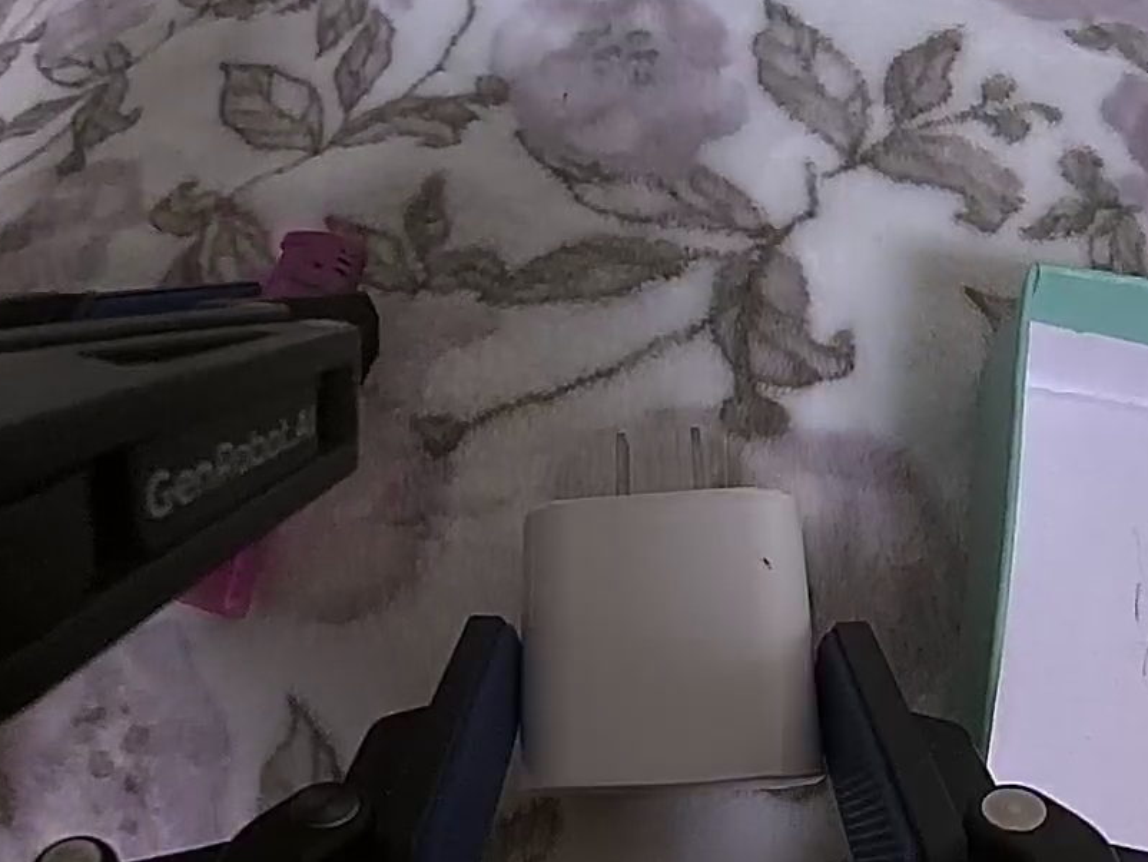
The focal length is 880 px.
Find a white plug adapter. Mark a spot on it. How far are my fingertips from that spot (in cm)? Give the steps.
Where the fingertips would meet: at (666, 653), depth ≈ 12.9 cm
White plug adapter: at (666, 640), depth ≈ 11.2 cm
Forward = object depth - fingertip depth = 11.2 - 12.9 = -1.7 cm
Right of the fingertips ≈ 0.0 cm
Down from the fingertips ≈ -0.6 cm
Straight-line distance = √(forward² + right² + down²) = √((-1.7)² + 0.0² + (-0.6)²) = 1.8 cm
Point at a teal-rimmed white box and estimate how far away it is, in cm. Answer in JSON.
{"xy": [1052, 318], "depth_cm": 14.2}
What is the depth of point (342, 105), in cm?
20.5
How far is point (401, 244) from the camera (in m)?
0.182
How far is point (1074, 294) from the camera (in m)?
0.136
